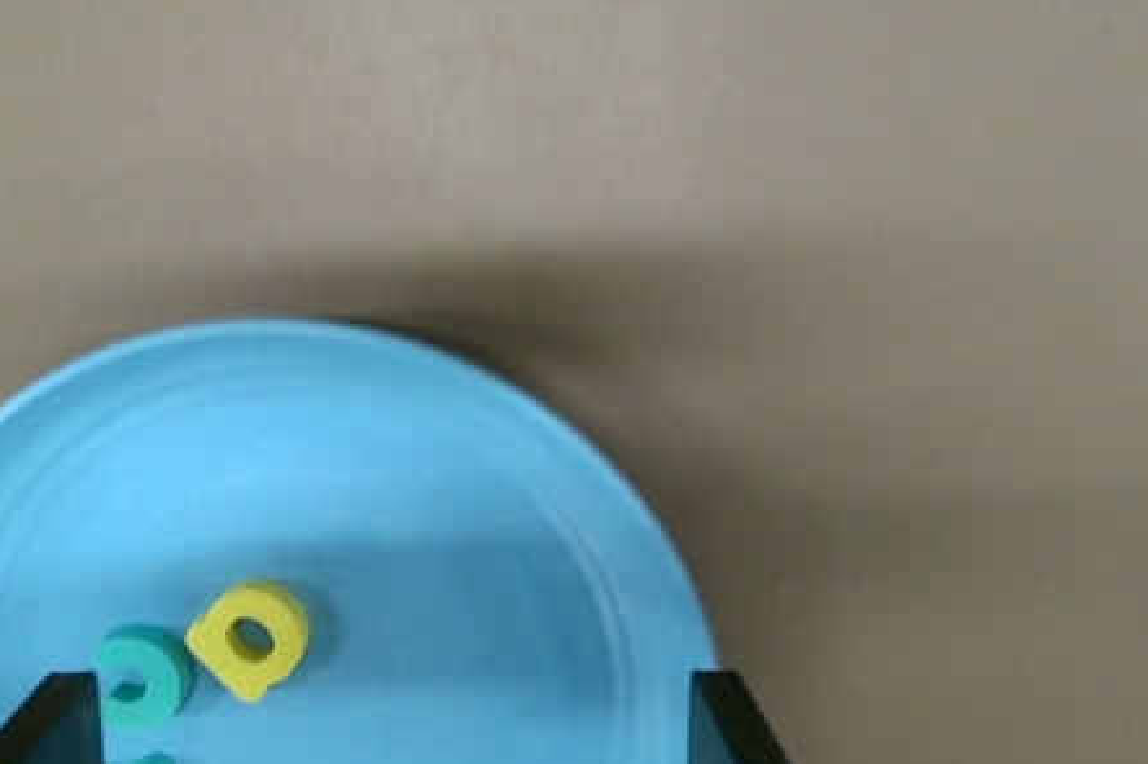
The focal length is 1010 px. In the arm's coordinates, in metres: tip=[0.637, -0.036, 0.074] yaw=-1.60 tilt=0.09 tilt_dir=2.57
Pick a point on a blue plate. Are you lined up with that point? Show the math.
Blue plate: at (467, 757)
Where the gripper would land: (431, 531)
Error right in the picture ≈ 0.007 m
Error up in the picture ≈ -0.058 m
Picture right, in the arm's axes = (cos(yaw), sin(yaw)) = (cos(-1.60), sin(-1.60)) = (-0.029, -1.000)
Picture up, in the arm's axes = (-sin(yaw), cos(yaw)) = (1.000, -0.029)
Move = error right · picture right + error up · picture up = 0.007 · (-0.029, -1.000) + (-0.058) · (1.000, -0.029) = (-0.058, -0.005) m
Goal = tip + move = (0.637, -0.036) + (-0.058, -0.005) = (0.579, -0.041) m
Length of the move = √((-0.058)² + (-0.005)²) = 0.058 m
Lined up (within 0.02 m)? 0.058 ≥ 0.02, so no
